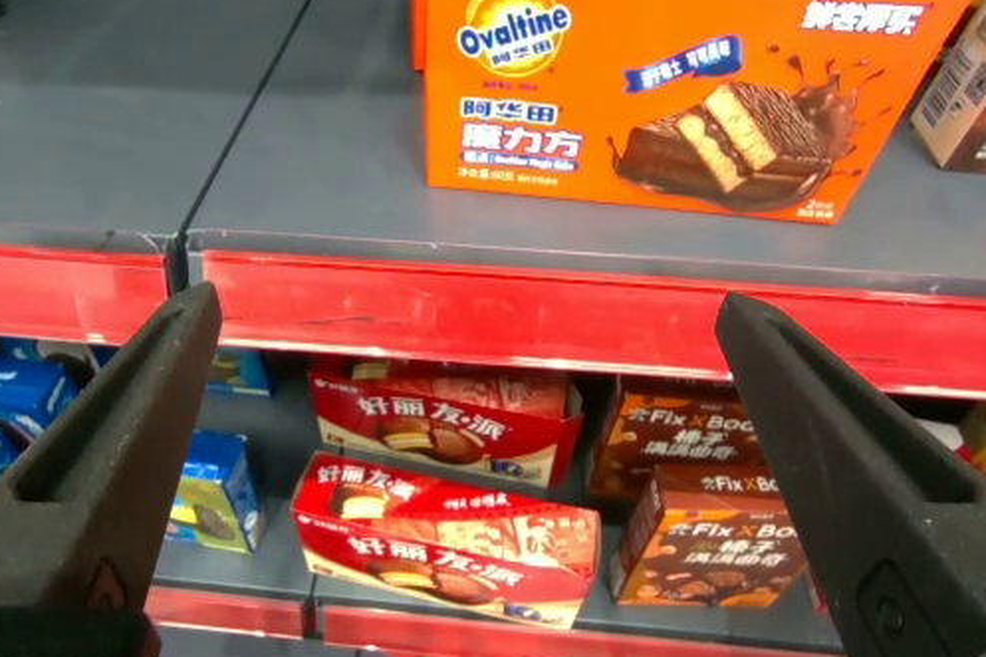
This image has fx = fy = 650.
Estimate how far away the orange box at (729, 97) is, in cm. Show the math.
Real span ≈ 16.9 cm
Opposite edges: (423, 97), (911, 97)
Span in the image = 911 - 423 = 488 px
Distance from the camera = focal length × real span / span in the image = 650 × 16.9 / 488 = 22.5 cm
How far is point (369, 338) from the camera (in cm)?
26.9
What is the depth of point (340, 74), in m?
0.360
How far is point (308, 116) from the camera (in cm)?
33.0
